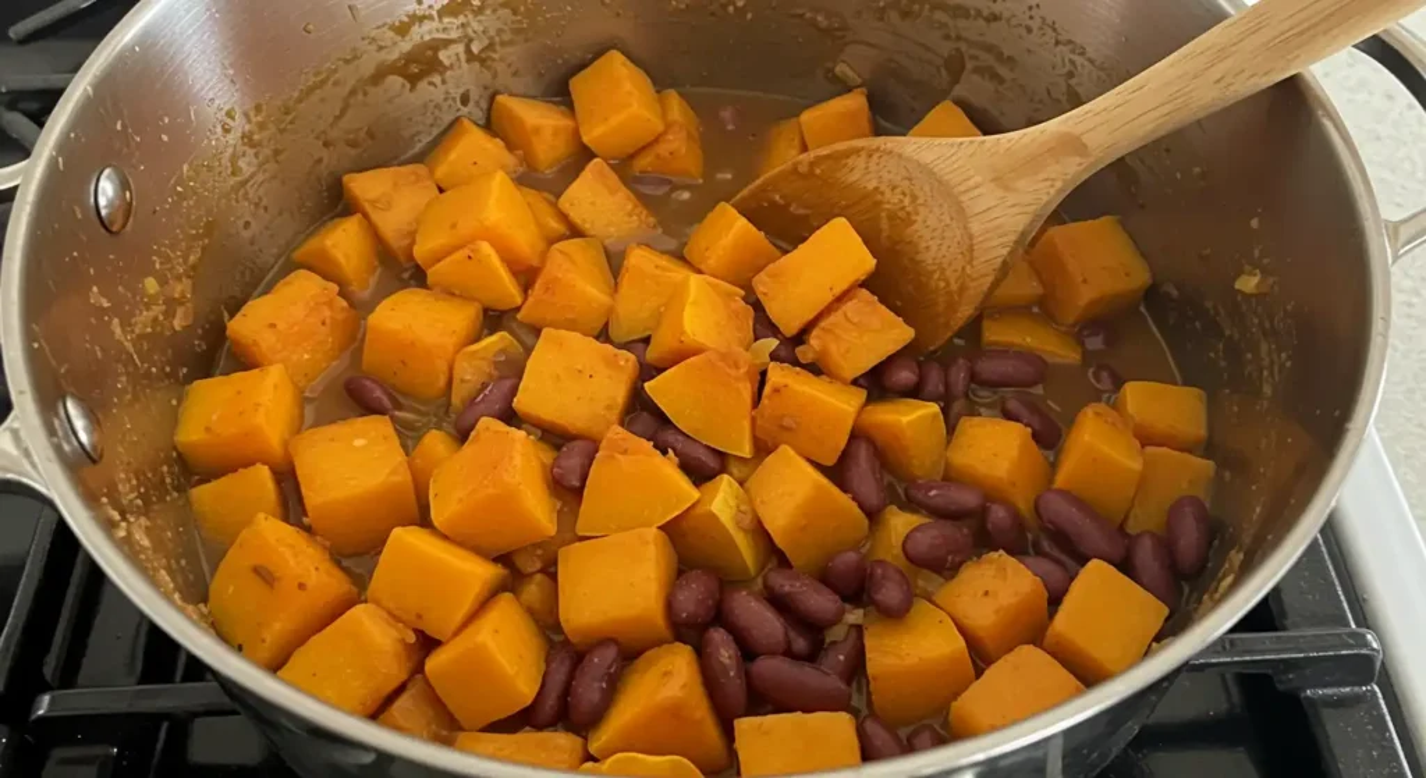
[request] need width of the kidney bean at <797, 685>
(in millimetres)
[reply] 9 millimetres.
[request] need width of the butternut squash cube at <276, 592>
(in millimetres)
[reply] 24 millimetres.
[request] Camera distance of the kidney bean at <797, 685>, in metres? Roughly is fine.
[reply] 0.34 metres.
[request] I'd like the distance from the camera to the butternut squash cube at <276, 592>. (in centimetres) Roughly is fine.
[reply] 35 centimetres.
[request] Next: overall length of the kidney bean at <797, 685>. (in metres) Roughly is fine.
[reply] 0.02 metres.
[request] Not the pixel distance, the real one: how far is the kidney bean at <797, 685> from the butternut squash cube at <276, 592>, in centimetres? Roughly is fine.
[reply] 9 centimetres.
